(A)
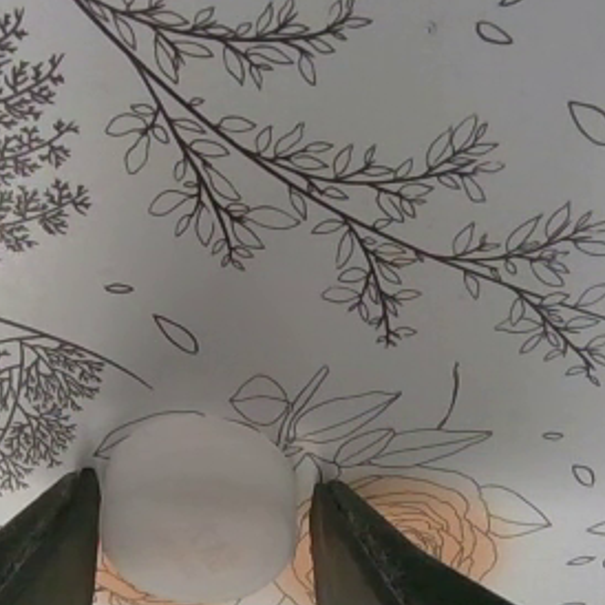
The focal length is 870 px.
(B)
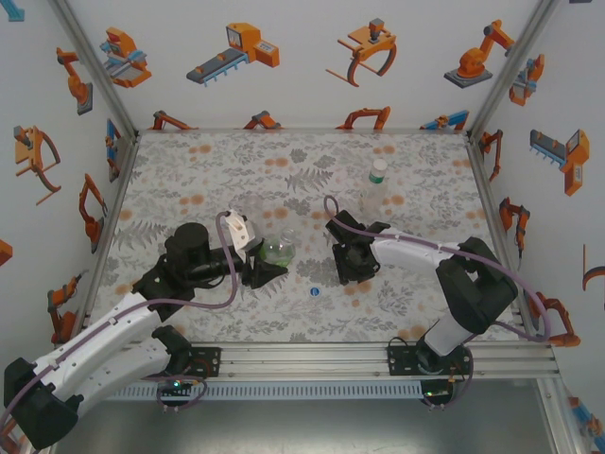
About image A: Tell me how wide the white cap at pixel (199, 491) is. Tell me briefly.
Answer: The white cap at pixel (199, 491) is roughly 0.032 meters across.
